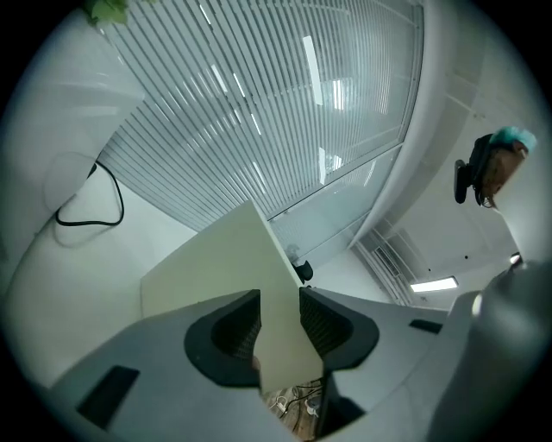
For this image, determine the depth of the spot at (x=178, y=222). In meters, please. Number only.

0.45

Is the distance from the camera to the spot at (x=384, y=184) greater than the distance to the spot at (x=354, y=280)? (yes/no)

no

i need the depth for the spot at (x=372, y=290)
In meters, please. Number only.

2.79

